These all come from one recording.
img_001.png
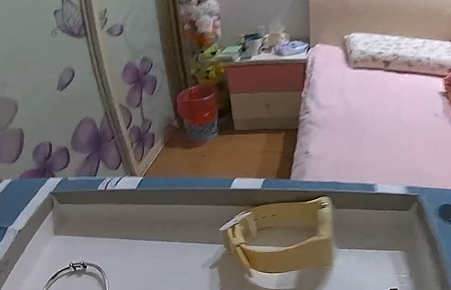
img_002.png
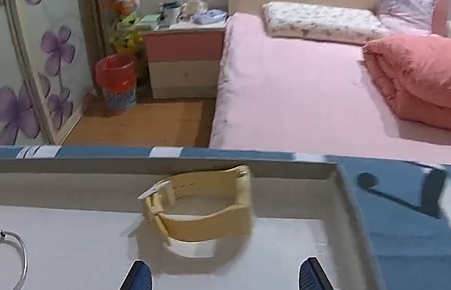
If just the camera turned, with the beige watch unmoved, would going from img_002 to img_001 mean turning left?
Yes
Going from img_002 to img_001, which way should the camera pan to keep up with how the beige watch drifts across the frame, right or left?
Right
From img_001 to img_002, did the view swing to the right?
Yes
